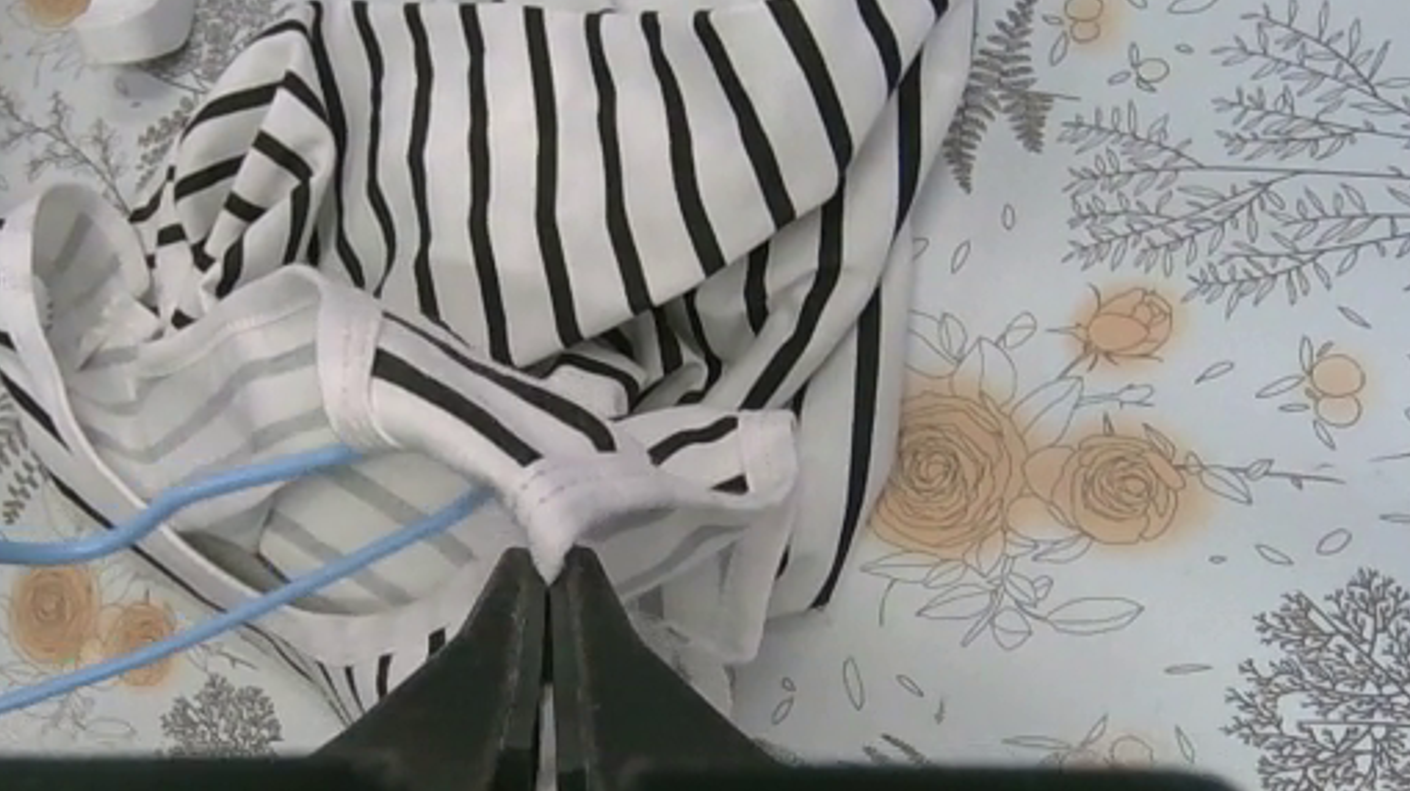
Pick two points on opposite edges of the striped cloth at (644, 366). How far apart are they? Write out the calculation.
Real span ≈ 20.1 cm
Endpoints: (358, 4), (828, 599)
Span in the image = √((828 - 358)² + (599 - 4)²) = 758 px
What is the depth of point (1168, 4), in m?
0.27
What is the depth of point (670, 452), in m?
0.22
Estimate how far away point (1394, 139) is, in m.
0.25
